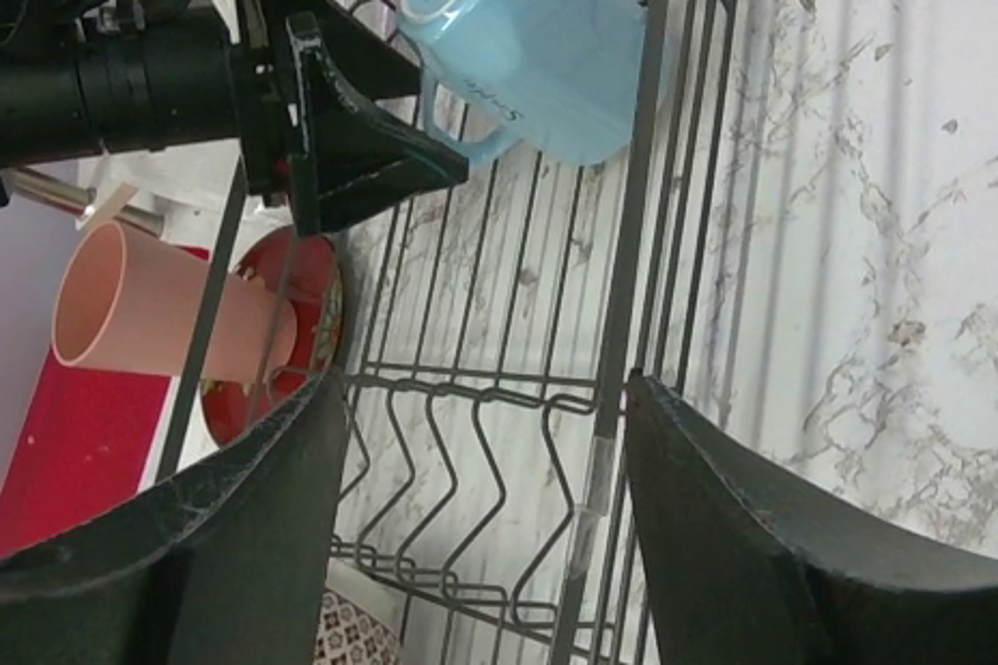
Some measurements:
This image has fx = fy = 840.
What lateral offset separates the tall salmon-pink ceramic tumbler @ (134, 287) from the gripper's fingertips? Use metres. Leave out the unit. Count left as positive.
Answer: 0.195
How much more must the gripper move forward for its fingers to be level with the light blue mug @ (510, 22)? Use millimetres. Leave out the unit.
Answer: 207
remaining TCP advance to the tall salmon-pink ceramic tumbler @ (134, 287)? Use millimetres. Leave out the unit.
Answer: 215
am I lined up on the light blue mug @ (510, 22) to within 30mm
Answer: No
